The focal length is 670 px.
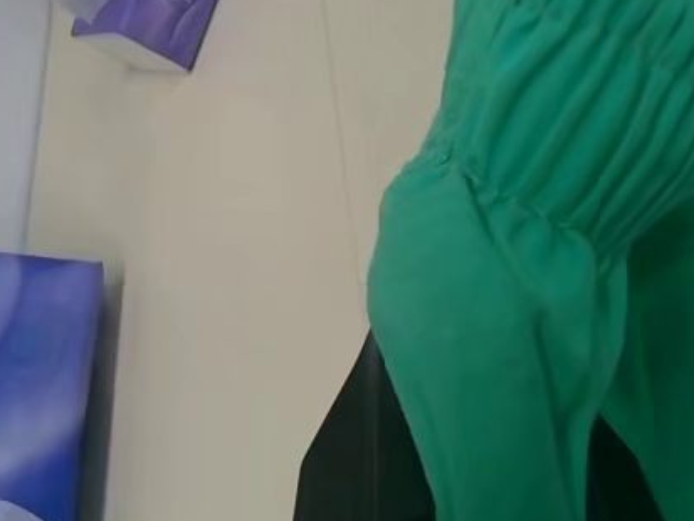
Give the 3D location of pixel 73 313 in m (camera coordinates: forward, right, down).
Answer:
(0.430, -0.173, 0.034)

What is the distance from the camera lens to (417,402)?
2.38 inches

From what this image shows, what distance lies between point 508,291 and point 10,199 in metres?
0.65

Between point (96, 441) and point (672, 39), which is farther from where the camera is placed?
point (96, 441)

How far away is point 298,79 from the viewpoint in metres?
0.40

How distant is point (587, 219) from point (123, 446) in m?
0.41

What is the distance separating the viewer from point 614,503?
0.06 m

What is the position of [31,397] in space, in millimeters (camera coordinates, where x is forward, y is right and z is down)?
(402, -187, 82)

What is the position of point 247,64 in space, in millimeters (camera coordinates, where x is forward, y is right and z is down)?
(439, -65, -129)

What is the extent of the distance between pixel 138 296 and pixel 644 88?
1.405 ft

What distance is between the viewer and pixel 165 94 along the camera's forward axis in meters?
0.50

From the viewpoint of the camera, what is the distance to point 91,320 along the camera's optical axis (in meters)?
0.44

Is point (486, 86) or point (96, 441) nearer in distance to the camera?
point (486, 86)

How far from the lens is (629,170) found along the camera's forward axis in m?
0.07

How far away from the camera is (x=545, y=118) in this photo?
6.6 centimetres

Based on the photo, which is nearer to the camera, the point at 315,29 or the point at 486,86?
the point at 486,86

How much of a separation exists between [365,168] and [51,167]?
1.298 feet

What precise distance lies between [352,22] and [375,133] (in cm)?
8.0

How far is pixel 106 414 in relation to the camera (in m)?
0.45

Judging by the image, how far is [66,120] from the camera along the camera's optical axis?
62.0 centimetres
